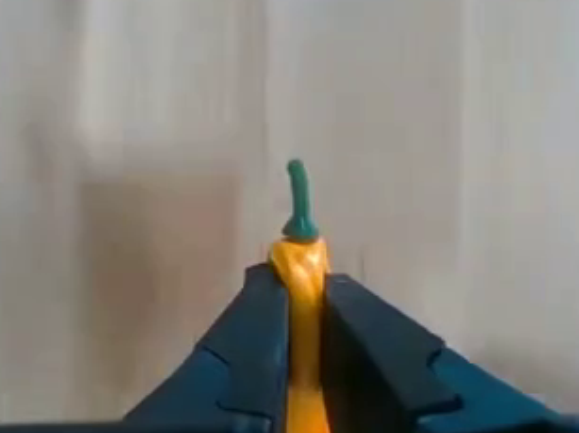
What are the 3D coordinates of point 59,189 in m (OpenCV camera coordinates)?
(-0.055, -0.007, 0.143)

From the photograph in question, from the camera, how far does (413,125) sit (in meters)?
0.146

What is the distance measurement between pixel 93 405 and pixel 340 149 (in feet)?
0.275

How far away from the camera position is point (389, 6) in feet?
0.477

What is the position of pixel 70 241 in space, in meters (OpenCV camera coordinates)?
(-0.052, 0.006, 0.143)

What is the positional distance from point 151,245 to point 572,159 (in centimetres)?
10.1

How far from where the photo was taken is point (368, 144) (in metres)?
0.145

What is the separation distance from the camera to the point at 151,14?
0.470 ft

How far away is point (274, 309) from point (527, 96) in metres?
0.093

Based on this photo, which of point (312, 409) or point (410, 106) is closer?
point (312, 409)

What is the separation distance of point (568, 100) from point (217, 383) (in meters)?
0.118

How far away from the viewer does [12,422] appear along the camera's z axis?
0.143 metres

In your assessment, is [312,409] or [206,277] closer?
[312,409]

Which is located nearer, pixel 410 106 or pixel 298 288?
pixel 298 288

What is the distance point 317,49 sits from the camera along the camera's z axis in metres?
0.145

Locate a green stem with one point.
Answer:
(298, 200)

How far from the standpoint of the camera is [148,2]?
0.470ft

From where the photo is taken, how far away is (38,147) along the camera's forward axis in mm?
142
